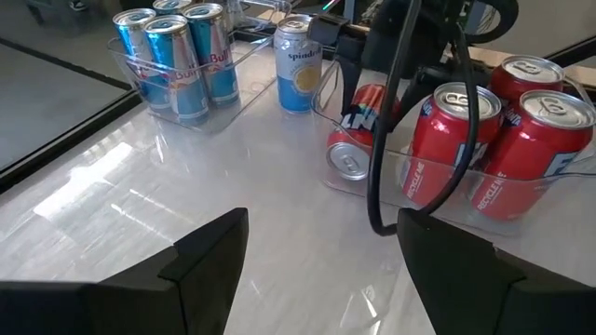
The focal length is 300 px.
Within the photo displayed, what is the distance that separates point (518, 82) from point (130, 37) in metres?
0.430

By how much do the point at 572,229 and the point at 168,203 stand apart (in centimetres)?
44.4

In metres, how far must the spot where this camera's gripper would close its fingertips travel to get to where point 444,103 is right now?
0.203

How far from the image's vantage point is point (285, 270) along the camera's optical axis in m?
0.292

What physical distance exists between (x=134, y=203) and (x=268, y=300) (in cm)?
20.0

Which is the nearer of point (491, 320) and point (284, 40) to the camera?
point (491, 320)

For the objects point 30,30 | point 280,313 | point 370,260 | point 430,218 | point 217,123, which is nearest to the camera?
point 430,218

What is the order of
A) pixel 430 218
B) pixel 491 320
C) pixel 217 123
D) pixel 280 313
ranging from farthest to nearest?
pixel 217 123, pixel 280 313, pixel 430 218, pixel 491 320

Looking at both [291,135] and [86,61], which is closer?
[291,135]

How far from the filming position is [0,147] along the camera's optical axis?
6.213ft

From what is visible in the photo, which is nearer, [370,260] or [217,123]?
[370,260]

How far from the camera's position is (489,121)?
0.813 feet

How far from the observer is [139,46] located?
37.2cm

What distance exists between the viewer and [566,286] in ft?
0.178

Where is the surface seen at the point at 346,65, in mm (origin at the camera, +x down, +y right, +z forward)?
(-113, 50, 325)

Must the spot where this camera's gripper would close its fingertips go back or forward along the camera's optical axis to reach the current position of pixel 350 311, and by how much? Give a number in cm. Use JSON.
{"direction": "forward", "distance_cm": 15.6}

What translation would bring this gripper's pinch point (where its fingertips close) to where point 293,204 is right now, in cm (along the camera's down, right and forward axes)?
(2.0, -1.8, 23.7)

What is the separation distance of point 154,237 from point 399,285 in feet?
0.832

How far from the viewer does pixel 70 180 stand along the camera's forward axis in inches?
14.84

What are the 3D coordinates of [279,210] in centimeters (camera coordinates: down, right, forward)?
(4.5, -2.3, 34.1)

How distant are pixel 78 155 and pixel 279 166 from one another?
0.277m

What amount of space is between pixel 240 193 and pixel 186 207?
0.063 meters

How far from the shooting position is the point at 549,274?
6.2cm

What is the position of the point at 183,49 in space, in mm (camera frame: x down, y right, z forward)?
(-149, -144, 371)

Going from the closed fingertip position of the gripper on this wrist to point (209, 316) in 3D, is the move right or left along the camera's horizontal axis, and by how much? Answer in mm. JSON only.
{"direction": "left", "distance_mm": 33}

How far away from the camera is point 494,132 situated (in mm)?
256

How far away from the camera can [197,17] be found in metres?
0.376
